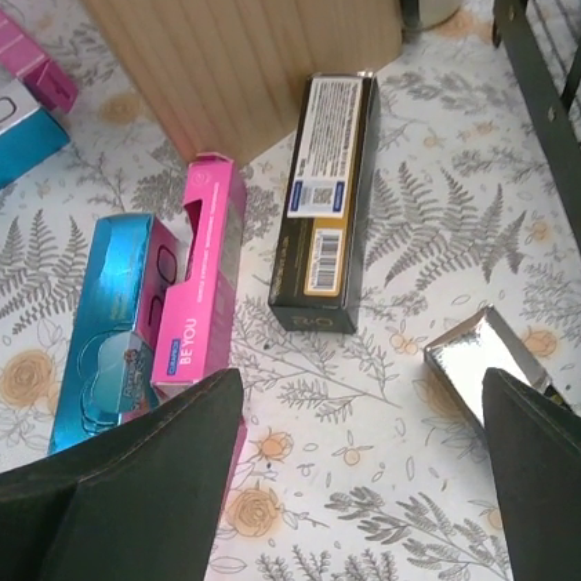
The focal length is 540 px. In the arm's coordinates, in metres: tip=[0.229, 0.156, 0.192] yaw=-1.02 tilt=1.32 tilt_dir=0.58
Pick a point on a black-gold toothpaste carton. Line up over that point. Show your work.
Black-gold toothpaste carton: pixel (319, 253)
Where the gripper would land: (401, 477)
Offset right in the image ≈ -0.044 m
Offset up in the image ≈ 0.125 m
Image right, in the arm's axes = (cos(yaw), sin(yaw)) = (cos(-1.02), sin(-1.02)) = (0.523, -0.852)
Image up, in the arm's axes = (-sin(yaw), cos(yaw)) = (0.852, 0.523)
Move = offset right × image right + offset up × image up = -0.044 × (0.523, -0.852) + 0.125 × (0.852, 0.523) = (0.083, 0.103) m
Goal = tip + move = (0.229, 0.156) + (0.083, 0.103) = (0.312, 0.259) m
Length of the move = √(0.083² + 0.103²) = 0.132 m
Lined up before the move (within 0.02 m)? 0.132 ≥ 0.02, so no
